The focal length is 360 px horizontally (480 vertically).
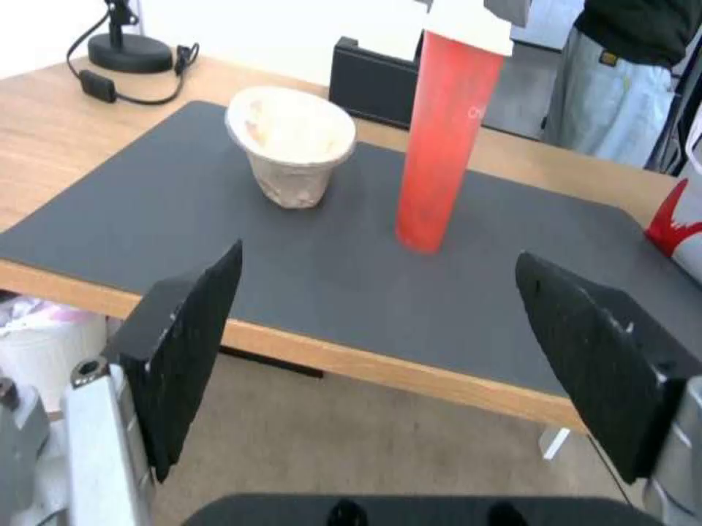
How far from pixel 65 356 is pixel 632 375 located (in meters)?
1.110

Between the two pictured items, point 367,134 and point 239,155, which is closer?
point 239,155

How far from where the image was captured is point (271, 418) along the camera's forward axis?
1168 millimetres

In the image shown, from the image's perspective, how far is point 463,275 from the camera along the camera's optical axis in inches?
15.28

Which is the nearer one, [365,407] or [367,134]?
[367,134]

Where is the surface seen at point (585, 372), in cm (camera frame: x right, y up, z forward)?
(6.4, -2.2, 9.6)

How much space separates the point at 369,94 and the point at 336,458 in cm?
82.5

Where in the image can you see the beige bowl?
[293,150]

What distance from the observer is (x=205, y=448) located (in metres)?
1.059

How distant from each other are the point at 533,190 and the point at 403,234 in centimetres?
32.6

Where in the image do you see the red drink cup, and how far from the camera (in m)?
(442, 138), 0.344 m

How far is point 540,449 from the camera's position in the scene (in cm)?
128.8

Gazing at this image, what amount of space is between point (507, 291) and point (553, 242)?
15.2 cm

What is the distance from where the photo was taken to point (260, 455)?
107.6cm

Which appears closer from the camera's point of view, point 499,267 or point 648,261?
point 499,267

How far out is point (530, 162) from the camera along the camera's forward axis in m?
0.721

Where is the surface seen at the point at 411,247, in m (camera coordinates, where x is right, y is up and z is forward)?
(0.070, 0.014, 0.404)

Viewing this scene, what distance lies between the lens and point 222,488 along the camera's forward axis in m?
0.993

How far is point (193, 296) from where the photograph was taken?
3.90 inches
